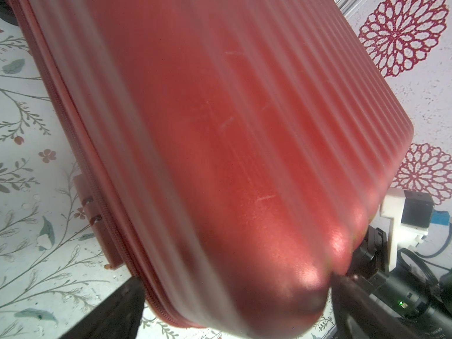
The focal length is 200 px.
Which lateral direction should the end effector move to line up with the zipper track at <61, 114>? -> left
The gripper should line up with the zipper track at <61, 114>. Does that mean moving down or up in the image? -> up
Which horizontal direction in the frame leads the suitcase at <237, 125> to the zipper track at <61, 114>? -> left
